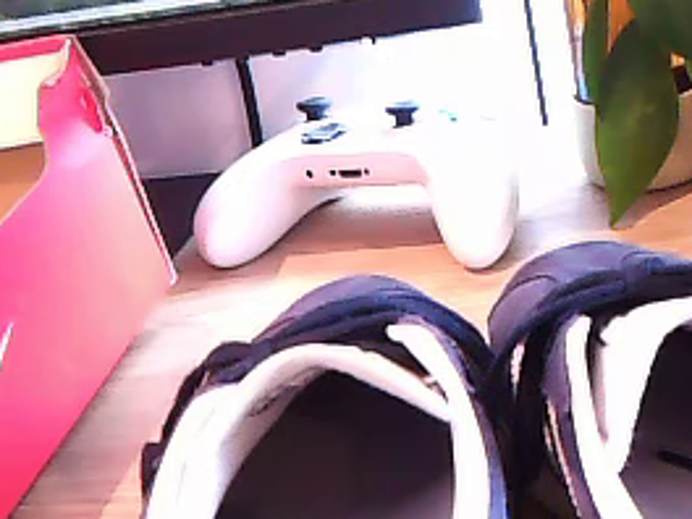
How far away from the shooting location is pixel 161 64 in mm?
483

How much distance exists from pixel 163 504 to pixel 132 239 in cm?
25.0

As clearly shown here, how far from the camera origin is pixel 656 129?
19.66 inches

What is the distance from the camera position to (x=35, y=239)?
1.392 ft

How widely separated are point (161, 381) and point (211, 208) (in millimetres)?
112

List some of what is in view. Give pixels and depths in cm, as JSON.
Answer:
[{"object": "white game controller", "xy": [368, 174], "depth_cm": 54.7}]

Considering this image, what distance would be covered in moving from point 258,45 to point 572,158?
19.7 cm

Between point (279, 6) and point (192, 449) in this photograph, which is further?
point (279, 6)

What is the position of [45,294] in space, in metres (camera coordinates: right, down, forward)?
(-0.105, 0.013, 0.428)

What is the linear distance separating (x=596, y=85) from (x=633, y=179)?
44mm

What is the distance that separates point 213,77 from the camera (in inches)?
24.57

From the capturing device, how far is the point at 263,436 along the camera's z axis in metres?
0.30

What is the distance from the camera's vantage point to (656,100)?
0.49 meters

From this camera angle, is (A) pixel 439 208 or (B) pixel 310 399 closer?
(B) pixel 310 399

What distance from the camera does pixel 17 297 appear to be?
41.1 centimetres

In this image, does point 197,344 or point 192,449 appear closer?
point 192,449

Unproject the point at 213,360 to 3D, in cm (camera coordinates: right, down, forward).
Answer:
(-3.4, 2.6, 30.7)

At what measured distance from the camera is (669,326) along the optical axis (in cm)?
26.1
